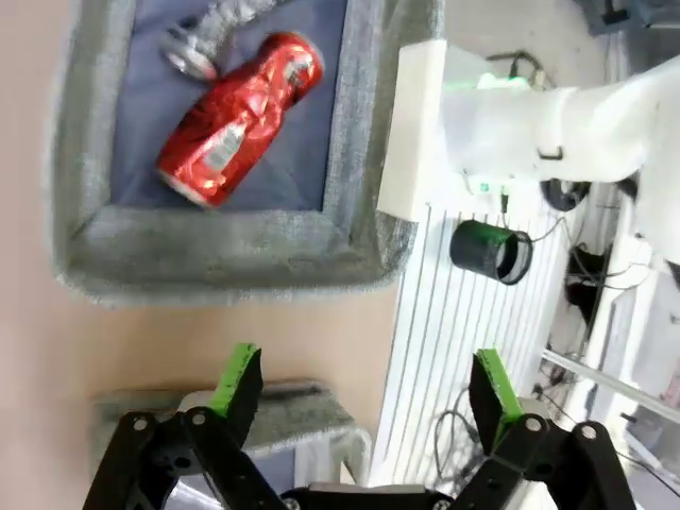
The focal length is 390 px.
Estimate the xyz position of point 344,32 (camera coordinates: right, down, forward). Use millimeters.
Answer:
(4, -186, 276)

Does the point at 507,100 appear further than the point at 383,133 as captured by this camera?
Yes

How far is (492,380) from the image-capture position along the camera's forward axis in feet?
0.369

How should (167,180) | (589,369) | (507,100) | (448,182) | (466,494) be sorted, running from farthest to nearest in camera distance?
(589,369), (448,182), (507,100), (167,180), (466,494)

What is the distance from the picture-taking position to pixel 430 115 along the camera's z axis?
243 mm

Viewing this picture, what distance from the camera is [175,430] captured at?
0.314ft

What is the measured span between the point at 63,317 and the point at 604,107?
0.524m

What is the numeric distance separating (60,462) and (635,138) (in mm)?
639

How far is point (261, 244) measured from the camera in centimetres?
27.5

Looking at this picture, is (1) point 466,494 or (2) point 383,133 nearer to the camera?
(1) point 466,494

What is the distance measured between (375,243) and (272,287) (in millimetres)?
97

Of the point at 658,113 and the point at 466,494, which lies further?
the point at 658,113

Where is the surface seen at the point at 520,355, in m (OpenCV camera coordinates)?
(0.376, 0.197, 0.729)

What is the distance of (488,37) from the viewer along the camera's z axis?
61.1 cm

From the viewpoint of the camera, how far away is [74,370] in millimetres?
250

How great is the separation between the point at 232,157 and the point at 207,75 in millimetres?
64

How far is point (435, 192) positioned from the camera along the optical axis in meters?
0.527

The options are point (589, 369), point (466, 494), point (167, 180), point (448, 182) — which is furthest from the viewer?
point (589, 369)

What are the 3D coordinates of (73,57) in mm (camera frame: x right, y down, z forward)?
(-127, -97, 134)

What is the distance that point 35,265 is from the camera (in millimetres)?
222

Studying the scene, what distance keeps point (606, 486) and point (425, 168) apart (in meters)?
0.217

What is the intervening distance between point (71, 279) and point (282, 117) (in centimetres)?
16.0

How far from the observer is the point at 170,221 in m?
0.248
